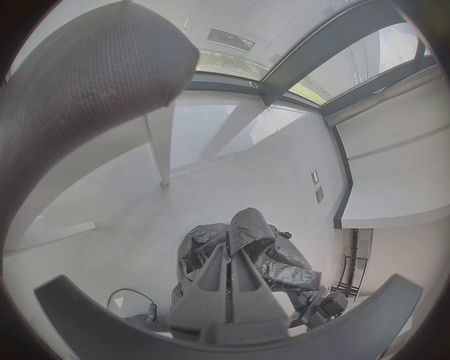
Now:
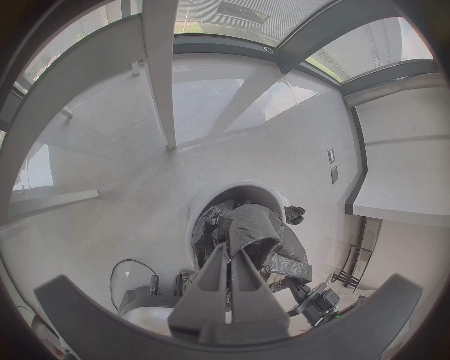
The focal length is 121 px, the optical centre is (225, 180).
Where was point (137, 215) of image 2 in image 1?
[133, 247]
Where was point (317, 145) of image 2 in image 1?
[301, 169]
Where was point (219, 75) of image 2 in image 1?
[207, 111]
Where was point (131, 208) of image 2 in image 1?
[127, 240]
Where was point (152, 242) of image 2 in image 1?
[147, 272]
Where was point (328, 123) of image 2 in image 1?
[310, 145]
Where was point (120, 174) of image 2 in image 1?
[115, 207]
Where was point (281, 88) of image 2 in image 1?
[264, 117]
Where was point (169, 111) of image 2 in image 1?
[165, 163]
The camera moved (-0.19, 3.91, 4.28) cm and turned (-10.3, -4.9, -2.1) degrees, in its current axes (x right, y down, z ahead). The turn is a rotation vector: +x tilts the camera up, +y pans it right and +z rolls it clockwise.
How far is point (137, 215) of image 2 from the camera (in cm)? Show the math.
Match in image 1: (133, 247)
Lens distortion: too large to triangulate
Depth by eye ≈ 36.2 cm
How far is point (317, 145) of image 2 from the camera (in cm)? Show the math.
Match in image 1: (301, 169)
Lens distortion: too large to triangulate
Depth by eye ≈ 73.5 cm
